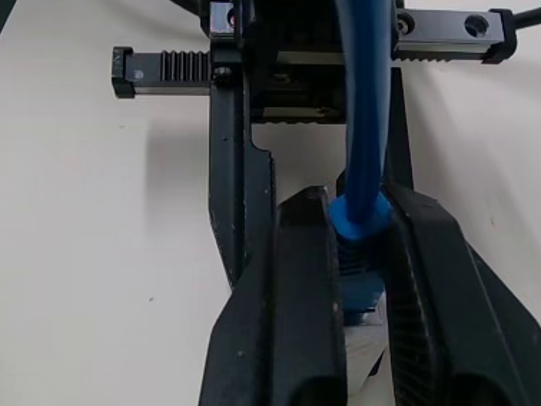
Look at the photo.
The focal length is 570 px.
- Tell me how far into the scene the spot at (537, 149) sits, measured from the camera. No need to be exact. Say it as you would aloud.
- Nineteen centimetres.
- Which has more distance from the camera: the spot at (132, 256) or the spot at (437, 228)?
- The spot at (132, 256).
- please estimate depth for the spot at (25, 62)
No need to be exact. Say it as you would aloud.
- Twenty-one centimetres.
